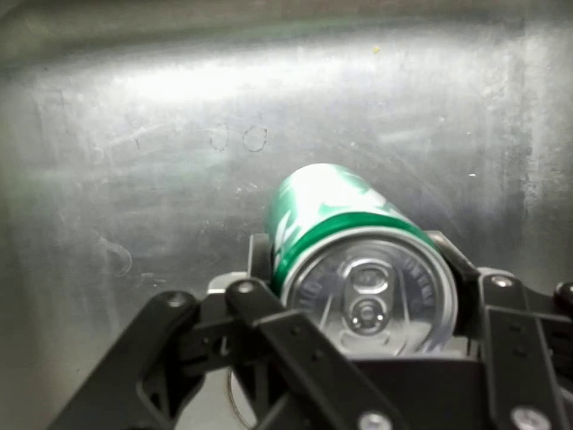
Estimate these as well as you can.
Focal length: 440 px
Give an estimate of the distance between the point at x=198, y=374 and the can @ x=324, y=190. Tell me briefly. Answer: Somewhere around 87 mm.
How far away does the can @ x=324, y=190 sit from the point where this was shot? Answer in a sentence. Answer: That's 175 mm.
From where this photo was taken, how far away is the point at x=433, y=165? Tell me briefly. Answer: About 292 mm from the camera.
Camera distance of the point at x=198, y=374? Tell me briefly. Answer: Around 118 mm.
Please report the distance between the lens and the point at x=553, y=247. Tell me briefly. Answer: Estimated at 304 mm.
